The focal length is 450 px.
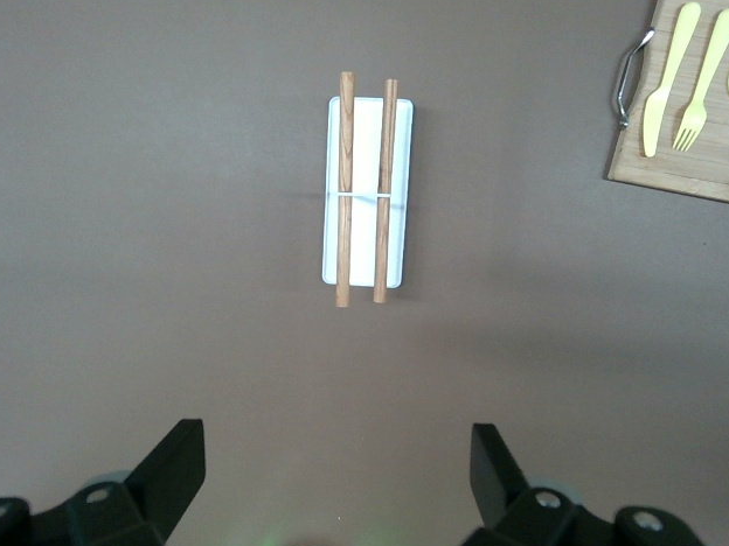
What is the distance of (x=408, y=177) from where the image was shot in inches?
23.28

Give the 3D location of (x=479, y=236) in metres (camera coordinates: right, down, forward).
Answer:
(0.152, -0.049, 0.598)

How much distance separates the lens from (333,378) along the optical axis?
641 millimetres

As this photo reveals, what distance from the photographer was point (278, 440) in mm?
662

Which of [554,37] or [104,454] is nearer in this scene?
[554,37]

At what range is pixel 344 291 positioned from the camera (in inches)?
19.55

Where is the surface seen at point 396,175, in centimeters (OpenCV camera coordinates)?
(4.1, -12.5, 58.1)

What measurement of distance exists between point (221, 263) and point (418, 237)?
0.272 m

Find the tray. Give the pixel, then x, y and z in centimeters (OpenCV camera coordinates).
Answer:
[363,231], at (-0.1, -5.3, 58.1)

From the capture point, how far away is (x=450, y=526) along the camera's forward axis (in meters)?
0.666

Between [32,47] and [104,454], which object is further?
[104,454]

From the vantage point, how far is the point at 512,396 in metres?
0.629

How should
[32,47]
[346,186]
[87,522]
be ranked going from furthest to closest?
[32,47]
[346,186]
[87,522]

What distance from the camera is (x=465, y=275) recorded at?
607 millimetres

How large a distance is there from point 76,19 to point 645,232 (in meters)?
0.786

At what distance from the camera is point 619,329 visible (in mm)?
605

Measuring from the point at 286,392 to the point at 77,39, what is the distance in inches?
21.52

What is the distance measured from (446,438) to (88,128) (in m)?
0.653
